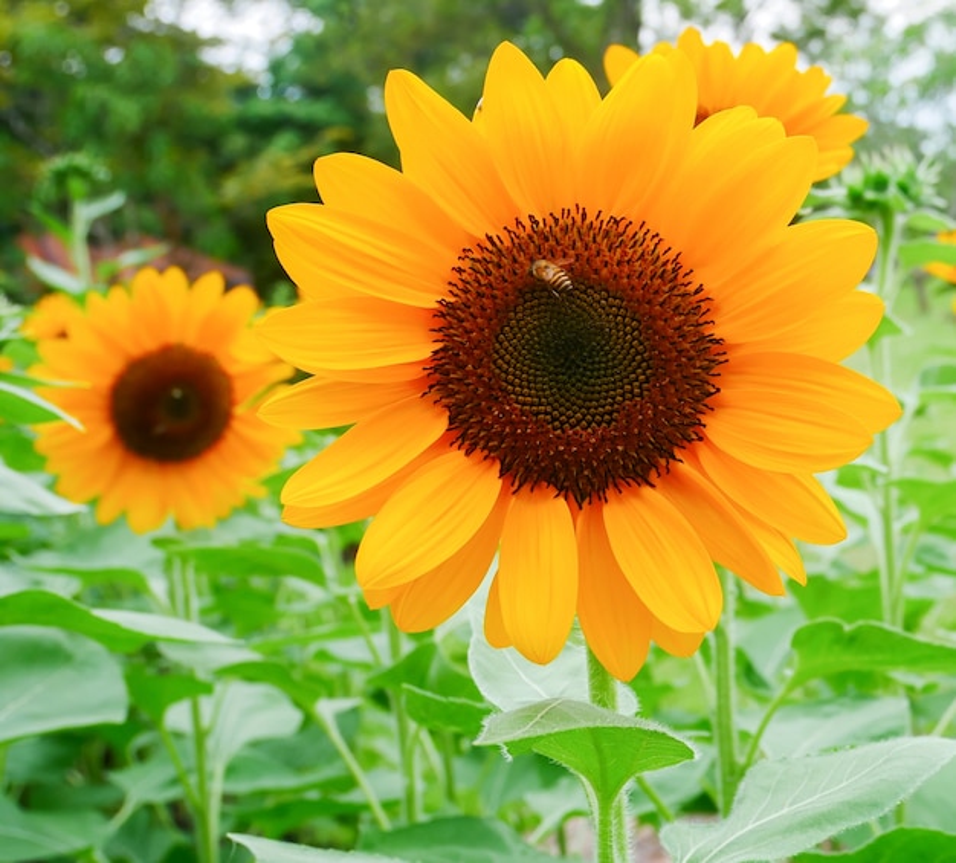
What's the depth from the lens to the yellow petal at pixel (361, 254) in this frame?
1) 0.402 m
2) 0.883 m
1

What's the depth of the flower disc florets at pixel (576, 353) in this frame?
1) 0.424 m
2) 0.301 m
1

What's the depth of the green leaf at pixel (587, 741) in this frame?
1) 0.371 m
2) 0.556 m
1

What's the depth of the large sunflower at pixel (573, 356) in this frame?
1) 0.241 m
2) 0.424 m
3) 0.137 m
2

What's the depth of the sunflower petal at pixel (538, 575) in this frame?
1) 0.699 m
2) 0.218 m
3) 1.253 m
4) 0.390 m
4

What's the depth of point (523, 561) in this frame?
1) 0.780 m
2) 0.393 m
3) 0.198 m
2

